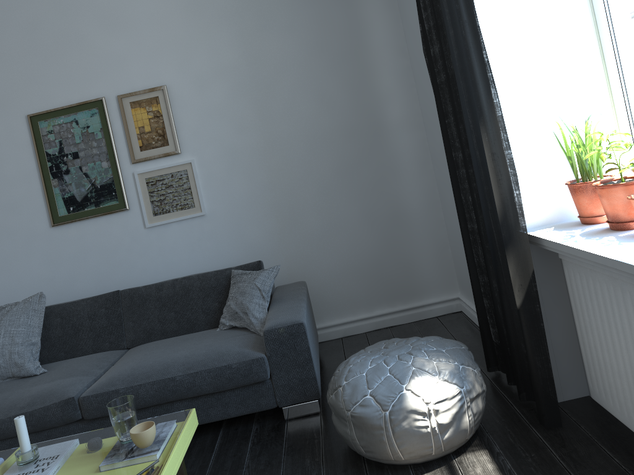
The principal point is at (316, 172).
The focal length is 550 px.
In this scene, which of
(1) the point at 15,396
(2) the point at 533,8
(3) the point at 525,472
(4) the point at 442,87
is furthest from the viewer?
(1) the point at 15,396

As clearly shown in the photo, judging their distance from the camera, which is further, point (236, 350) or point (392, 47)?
point (392, 47)

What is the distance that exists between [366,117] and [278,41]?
84 cm

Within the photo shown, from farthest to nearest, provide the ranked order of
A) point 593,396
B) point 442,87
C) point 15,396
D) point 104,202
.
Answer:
point 104,202
point 15,396
point 442,87
point 593,396

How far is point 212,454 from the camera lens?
2593 mm

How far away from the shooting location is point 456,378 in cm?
217

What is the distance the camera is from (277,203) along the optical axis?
154 inches

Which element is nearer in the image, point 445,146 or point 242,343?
point 445,146

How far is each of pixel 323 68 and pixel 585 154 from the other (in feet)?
6.76

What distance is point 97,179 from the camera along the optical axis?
3885 mm

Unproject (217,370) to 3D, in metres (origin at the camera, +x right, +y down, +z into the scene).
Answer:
(-0.50, 0.99, 2.72)

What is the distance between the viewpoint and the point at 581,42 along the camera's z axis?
2371 mm

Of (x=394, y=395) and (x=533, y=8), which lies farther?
(x=533, y=8)

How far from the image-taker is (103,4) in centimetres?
388

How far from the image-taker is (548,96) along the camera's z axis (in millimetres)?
2370

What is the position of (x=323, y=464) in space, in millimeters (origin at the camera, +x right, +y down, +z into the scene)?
(27, 1230, 2293)

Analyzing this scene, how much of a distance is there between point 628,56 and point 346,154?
2030 millimetres

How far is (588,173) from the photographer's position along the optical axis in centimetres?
220

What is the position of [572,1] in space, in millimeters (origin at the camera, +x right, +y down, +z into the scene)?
(1110, -744, 2370)

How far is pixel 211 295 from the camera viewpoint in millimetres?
3475

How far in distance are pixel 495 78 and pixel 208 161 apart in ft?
7.22

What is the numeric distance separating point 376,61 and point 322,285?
165 centimetres

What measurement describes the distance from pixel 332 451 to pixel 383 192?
192 centimetres
